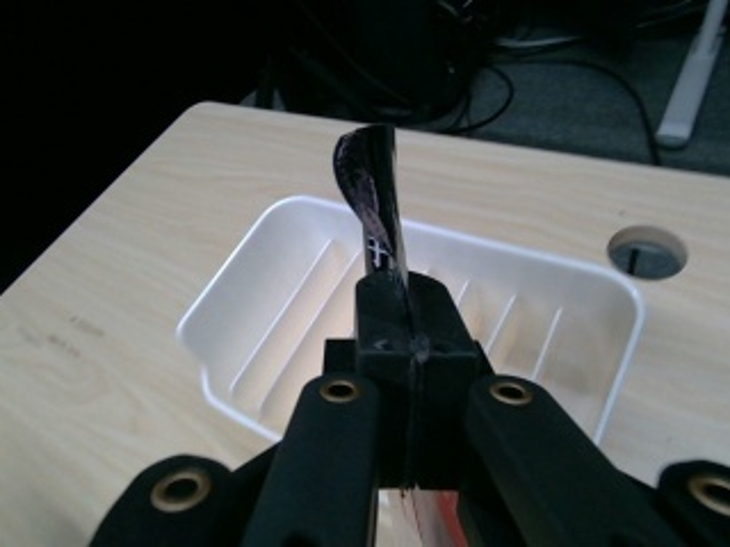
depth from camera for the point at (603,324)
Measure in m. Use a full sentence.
The range from the camera to the point at (603,324) is 0.259 m.

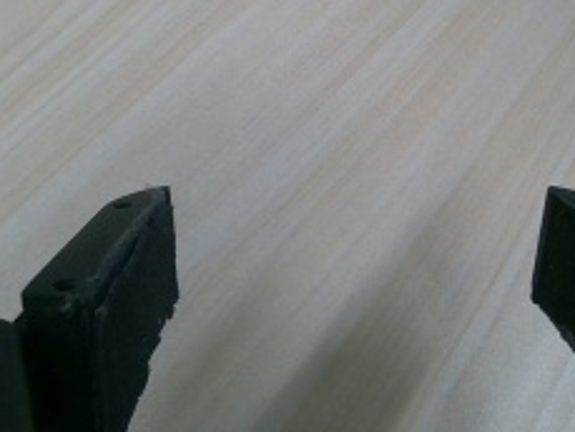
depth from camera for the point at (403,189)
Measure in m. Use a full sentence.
The range from the camera to the point at (403,189) is 0.144 m.

